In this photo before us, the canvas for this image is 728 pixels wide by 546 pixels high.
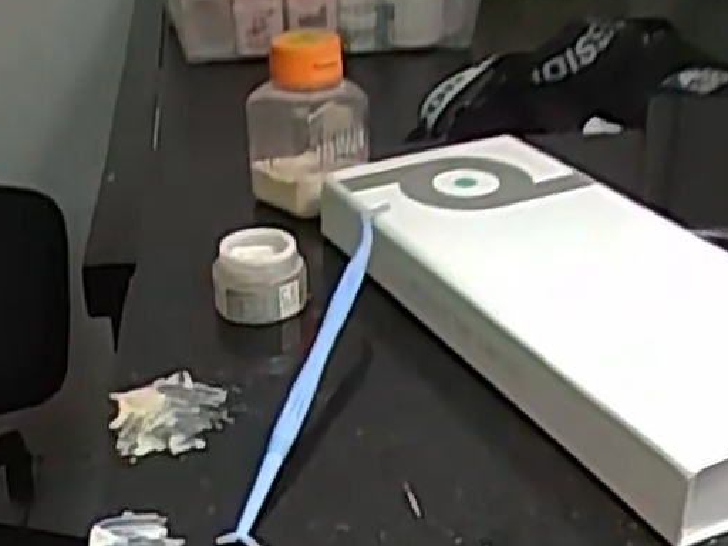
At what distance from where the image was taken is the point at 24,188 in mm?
1480

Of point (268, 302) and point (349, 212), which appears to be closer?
point (268, 302)

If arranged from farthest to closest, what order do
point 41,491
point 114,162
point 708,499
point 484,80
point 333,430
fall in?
point 41,491
point 114,162
point 484,80
point 333,430
point 708,499

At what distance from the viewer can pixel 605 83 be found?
659 mm

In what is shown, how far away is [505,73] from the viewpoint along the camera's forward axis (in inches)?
24.98

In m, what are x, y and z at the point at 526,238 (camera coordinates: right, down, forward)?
(0.061, -0.013, 0.431)

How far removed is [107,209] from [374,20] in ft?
0.91

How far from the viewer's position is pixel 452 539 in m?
0.29

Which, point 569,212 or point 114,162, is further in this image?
point 114,162

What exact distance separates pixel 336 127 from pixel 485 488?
20.4 cm

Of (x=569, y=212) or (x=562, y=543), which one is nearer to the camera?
(x=562, y=543)

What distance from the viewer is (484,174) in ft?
1.46

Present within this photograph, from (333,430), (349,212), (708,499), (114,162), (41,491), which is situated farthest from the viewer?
(41,491)

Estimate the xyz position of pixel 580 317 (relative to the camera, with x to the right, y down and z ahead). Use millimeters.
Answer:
(88, 18, 467)

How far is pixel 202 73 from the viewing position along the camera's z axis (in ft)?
3.30

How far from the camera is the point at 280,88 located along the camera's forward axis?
0.47 meters

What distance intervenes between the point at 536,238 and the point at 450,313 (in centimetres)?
8.7

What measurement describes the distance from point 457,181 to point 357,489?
0.17 m

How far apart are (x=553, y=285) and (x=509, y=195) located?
4.9 centimetres

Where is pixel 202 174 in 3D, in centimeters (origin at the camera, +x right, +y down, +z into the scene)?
(-10.4, -6.4, 72.7)

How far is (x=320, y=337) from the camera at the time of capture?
34.9cm

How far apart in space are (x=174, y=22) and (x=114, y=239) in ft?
0.94

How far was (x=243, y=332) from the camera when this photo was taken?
0.40 meters
